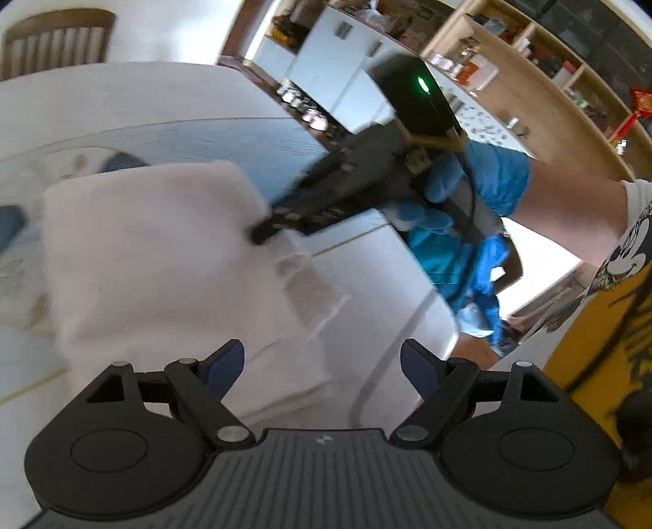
- farther from viewpoint the spot at pixel (479, 120) vs the spot at pixel (250, 41): the spot at pixel (250, 41)
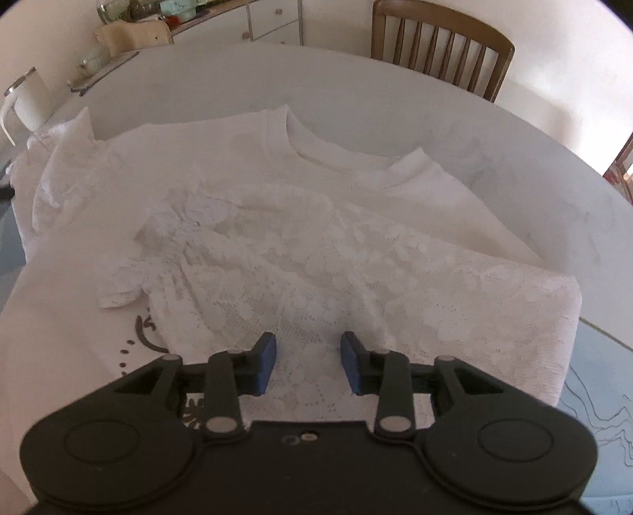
- farther from viewpoint the spot at pixel (383, 168) vs the spot at pixel (178, 392): the spot at pixel (383, 168)
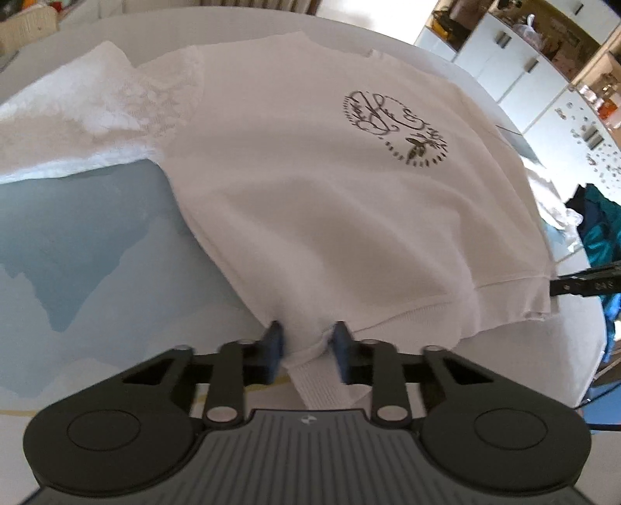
- farther from viewpoint the spot at pixel (129, 348) vs the spot at pixel (136, 43): the spot at pixel (136, 43)
